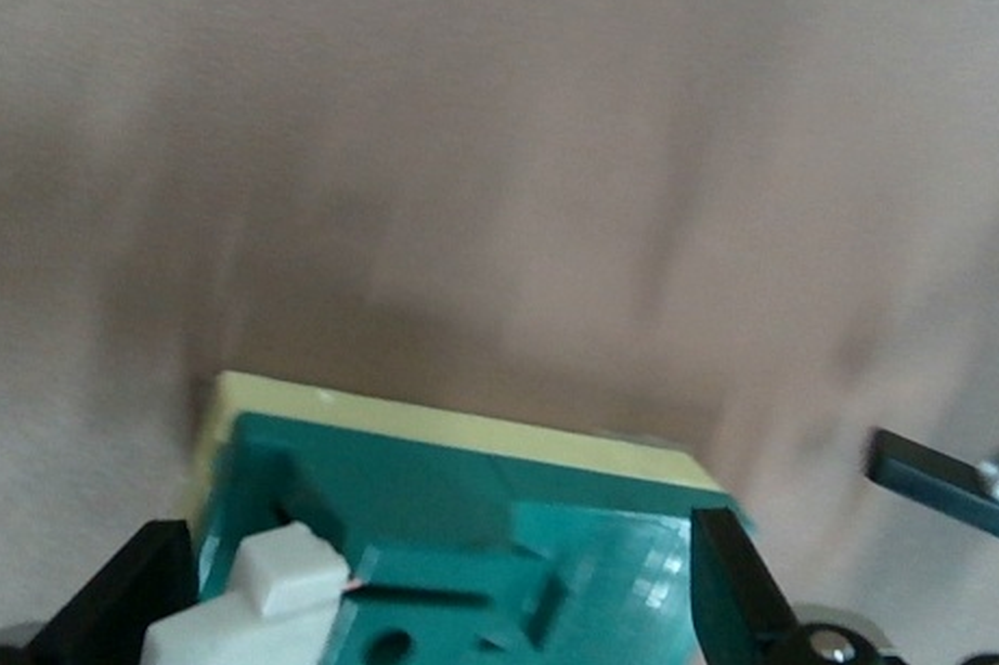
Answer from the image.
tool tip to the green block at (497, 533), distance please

0.022m

